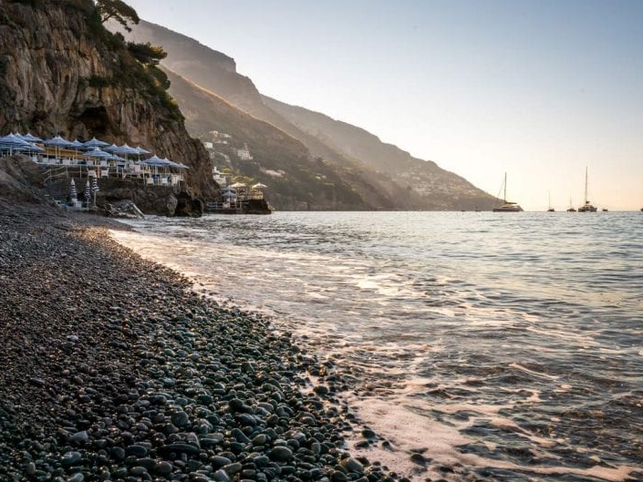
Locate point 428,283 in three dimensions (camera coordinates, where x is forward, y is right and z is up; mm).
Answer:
(14252, 3243, -1339)

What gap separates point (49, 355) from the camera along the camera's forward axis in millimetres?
4818

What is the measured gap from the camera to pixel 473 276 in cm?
1650

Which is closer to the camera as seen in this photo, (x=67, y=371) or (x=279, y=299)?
(x=67, y=371)

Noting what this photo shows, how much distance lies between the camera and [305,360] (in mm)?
6559

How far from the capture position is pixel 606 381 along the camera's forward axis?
259 inches

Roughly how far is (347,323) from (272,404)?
4.28m

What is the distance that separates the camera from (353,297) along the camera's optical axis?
1157 centimetres

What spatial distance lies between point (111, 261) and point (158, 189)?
130ft

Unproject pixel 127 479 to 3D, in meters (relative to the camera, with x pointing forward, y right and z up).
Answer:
(3.19, -1.48, -1.82)

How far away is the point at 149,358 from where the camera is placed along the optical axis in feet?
18.0

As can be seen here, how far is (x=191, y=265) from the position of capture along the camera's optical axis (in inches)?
588

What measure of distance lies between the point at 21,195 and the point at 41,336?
29.1 metres

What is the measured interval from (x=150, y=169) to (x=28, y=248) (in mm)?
50643

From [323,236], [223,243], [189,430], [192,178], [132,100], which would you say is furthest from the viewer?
[192,178]

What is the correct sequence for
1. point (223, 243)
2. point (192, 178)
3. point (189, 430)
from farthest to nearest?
1. point (192, 178)
2. point (223, 243)
3. point (189, 430)

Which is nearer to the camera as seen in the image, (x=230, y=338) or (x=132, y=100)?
(x=230, y=338)

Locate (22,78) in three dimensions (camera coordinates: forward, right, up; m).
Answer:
(42.66, -31.62, 17.18)

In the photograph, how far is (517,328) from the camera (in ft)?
30.6

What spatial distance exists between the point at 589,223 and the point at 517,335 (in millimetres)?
82739

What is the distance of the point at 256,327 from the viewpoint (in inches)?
311

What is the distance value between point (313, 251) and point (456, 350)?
15.2 meters
